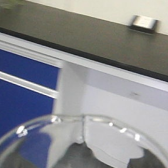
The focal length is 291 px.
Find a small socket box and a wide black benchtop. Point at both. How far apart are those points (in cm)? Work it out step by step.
Small socket box: pixel (144, 23), depth ≈ 165.4 cm
Wide black benchtop: pixel (80, 35), depth ≈ 137.5 cm
Difference across the image ≈ 38.9 cm
Depth difference = 165.4 − 137.5 = 27.9 cm
Total distance = √(difference across the image² + depth difference²) = √(38.9² + 27.9²) = 47.9 cm
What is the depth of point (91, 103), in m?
1.643
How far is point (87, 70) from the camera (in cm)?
153.9
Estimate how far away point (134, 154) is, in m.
0.105
